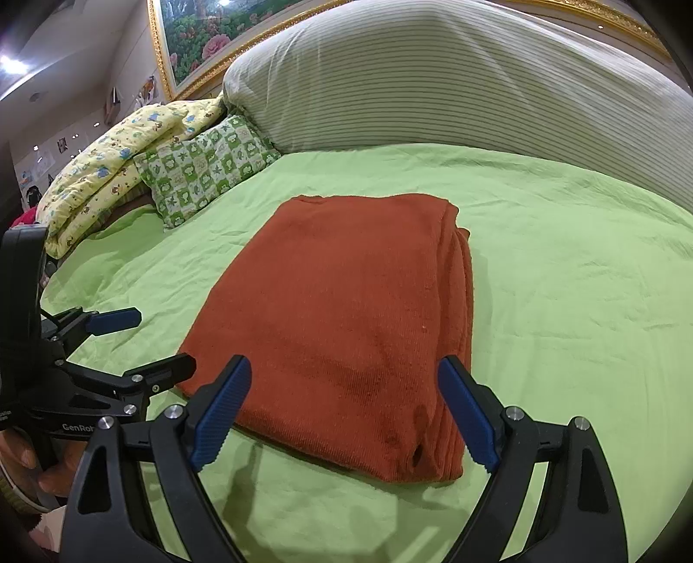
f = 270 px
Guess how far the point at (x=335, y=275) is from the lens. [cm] Roughly 22.7 centimetres.
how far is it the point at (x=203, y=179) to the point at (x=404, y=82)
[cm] It comes to 51.7 centimetres.
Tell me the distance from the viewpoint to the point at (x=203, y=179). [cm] About 57.1 centimetres.
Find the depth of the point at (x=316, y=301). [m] 0.211 metres.
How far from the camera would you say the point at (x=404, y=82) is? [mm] 379 millimetres from the camera.
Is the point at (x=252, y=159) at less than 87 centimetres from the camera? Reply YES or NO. YES
